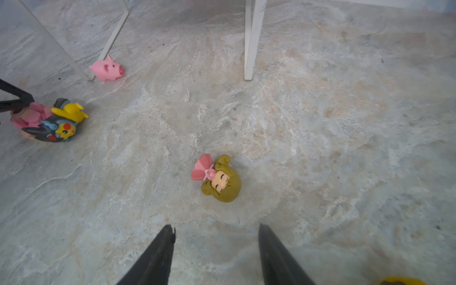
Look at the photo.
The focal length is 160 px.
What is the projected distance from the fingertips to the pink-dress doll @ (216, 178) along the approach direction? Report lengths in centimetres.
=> 7.5 centimetres
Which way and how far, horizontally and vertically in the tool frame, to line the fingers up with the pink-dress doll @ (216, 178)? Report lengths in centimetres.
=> 0.3 centimetres to the right, 2.3 centimetres down
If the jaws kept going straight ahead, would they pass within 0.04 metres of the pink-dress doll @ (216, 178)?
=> yep
